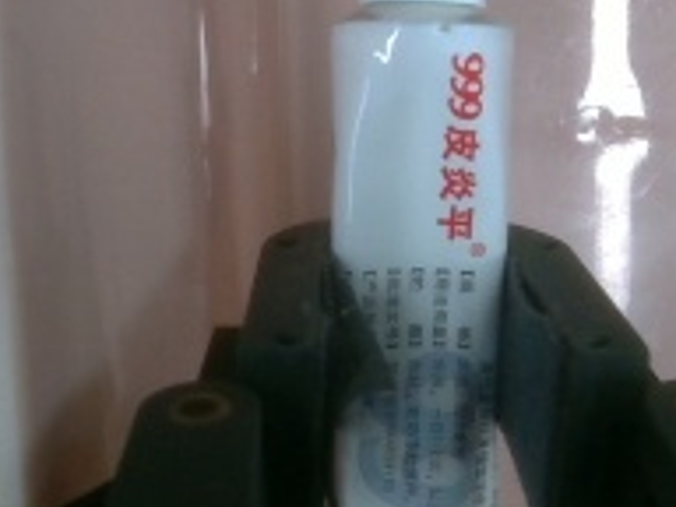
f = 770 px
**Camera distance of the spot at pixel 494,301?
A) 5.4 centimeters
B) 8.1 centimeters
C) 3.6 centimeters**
B) 8.1 centimeters

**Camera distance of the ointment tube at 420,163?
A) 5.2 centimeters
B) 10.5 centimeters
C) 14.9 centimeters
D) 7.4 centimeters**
D) 7.4 centimeters

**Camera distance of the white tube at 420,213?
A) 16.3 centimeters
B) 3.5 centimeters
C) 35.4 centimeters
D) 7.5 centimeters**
D) 7.5 centimeters

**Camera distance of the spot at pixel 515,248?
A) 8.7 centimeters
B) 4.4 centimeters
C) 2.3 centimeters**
A) 8.7 centimeters

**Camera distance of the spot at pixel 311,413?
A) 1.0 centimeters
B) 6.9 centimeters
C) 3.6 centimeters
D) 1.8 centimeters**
B) 6.9 centimeters

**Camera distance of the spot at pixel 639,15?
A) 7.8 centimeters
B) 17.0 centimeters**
B) 17.0 centimeters

